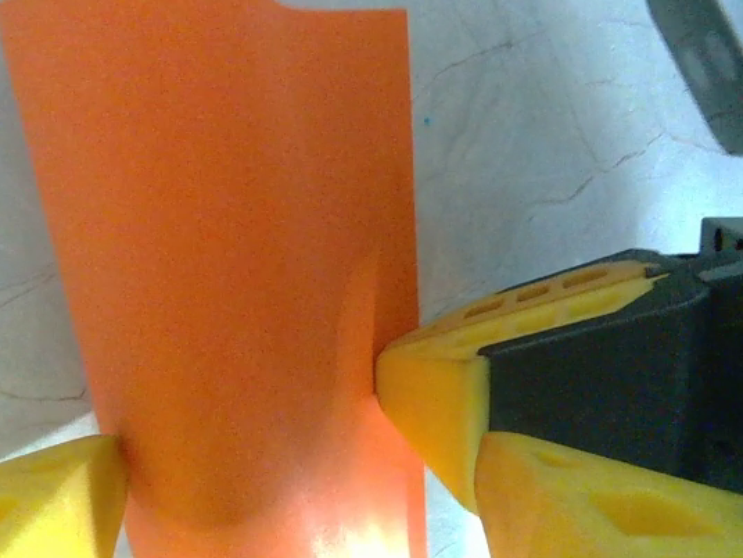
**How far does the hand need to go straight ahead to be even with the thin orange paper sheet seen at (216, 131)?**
0.021m

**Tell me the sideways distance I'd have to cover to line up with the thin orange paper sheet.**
left: 0.013m

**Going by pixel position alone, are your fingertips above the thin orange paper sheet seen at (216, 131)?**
no

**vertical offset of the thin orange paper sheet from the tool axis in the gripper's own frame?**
up: 0.052m

